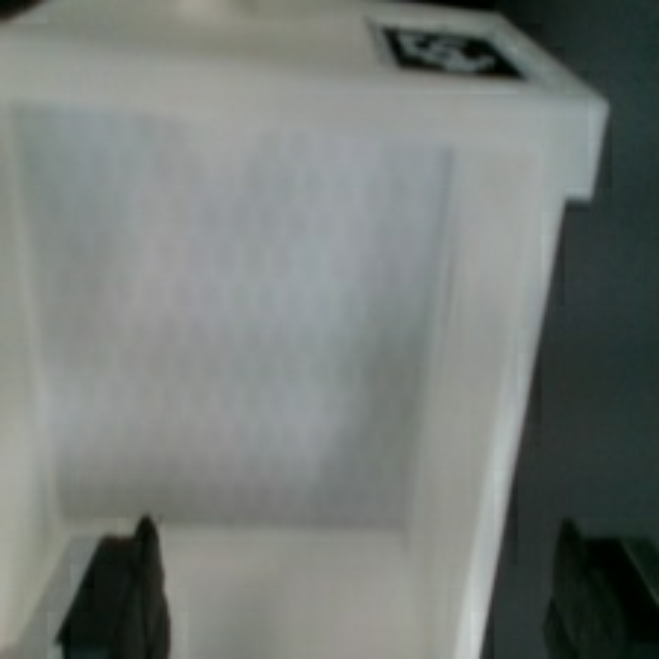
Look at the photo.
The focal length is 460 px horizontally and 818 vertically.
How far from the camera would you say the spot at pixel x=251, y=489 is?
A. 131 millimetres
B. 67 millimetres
A.
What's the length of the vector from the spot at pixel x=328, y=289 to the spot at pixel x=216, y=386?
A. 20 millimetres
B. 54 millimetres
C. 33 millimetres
C.
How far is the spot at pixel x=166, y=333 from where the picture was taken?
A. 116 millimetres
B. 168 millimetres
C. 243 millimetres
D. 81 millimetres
A.
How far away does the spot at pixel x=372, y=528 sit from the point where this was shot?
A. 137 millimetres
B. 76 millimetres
A.
